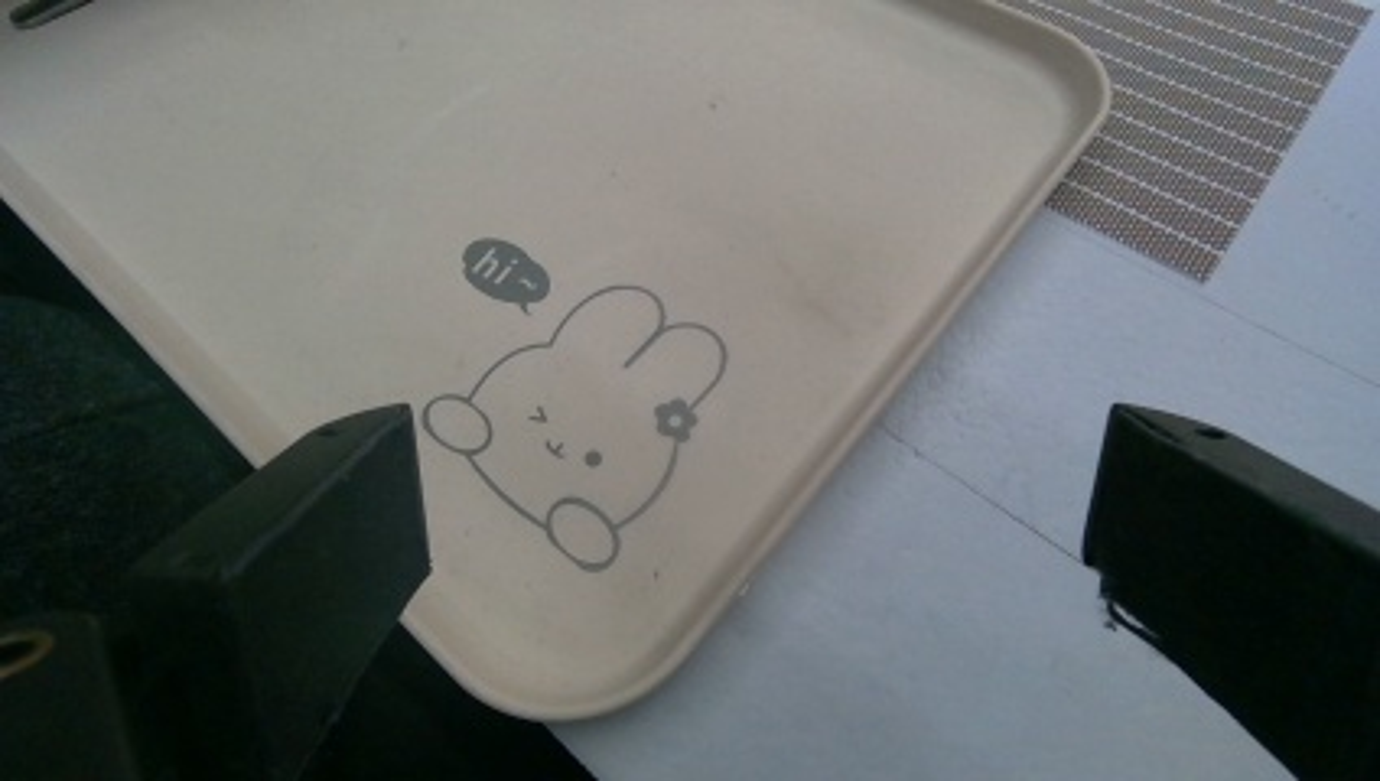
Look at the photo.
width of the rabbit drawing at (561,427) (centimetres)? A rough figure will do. 7 centimetres
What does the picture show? A beige tray with a winking rabbit drawing sits on a pale table beside a woven placemat, with dark gripper fingers in the foreground.
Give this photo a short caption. Beige bunny tray below a robot gripper
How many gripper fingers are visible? Two gripper fingers are visible.
